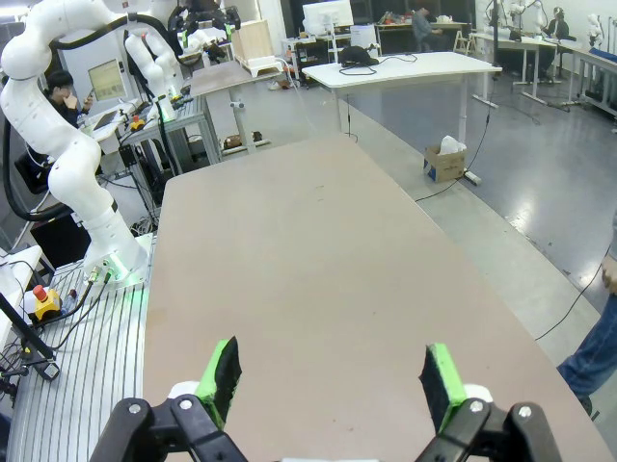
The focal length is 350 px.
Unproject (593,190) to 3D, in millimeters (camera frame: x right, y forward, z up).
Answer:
(2303, 2088, 410)

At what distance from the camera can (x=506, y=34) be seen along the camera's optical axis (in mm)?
3819

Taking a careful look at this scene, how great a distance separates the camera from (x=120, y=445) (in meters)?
0.070

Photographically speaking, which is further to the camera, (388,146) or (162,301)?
(388,146)

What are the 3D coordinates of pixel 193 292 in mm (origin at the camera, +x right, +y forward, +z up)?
(-220, 643, -99)

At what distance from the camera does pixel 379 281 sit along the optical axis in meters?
0.590

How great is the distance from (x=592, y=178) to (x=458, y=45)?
162.74 inches

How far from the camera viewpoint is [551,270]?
1618 mm

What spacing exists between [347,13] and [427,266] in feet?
19.410

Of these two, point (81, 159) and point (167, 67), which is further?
point (167, 67)

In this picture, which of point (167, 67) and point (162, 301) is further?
point (167, 67)

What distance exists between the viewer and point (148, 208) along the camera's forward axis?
100.21 inches

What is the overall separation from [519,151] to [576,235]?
1.229 meters

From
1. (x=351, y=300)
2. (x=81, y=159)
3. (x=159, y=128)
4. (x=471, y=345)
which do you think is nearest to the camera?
(x=471, y=345)

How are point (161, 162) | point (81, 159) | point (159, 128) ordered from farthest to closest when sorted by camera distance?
point (161, 162) > point (159, 128) > point (81, 159)

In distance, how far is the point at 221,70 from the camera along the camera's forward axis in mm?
2657

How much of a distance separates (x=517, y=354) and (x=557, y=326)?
4.364 feet

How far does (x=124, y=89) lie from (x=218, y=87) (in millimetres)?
1334

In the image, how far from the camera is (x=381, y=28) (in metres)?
5.236

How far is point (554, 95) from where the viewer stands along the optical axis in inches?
150.23

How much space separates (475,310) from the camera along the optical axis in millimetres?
503

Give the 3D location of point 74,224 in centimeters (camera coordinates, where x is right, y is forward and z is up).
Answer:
(-159.4, 201.0, 11.1)

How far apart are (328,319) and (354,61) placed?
1.932m
